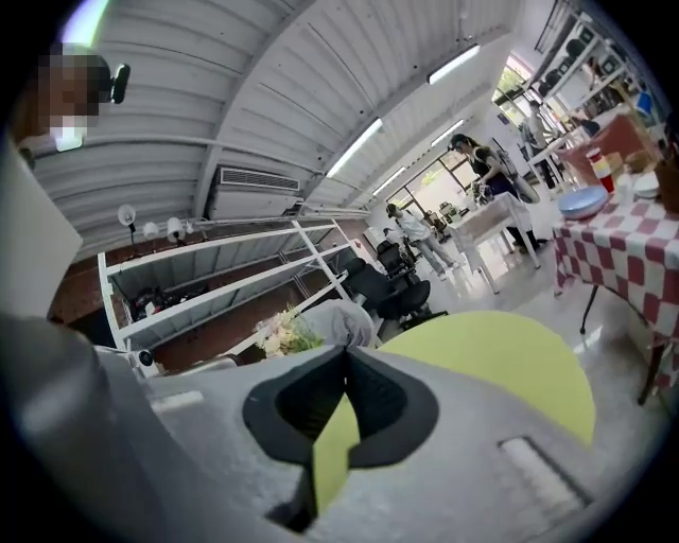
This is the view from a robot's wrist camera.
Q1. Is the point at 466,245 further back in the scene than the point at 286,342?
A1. Yes.

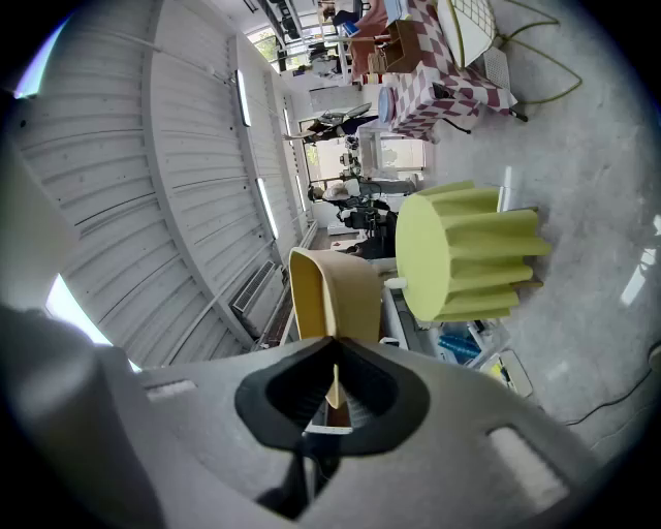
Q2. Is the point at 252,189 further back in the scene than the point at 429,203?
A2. Yes.

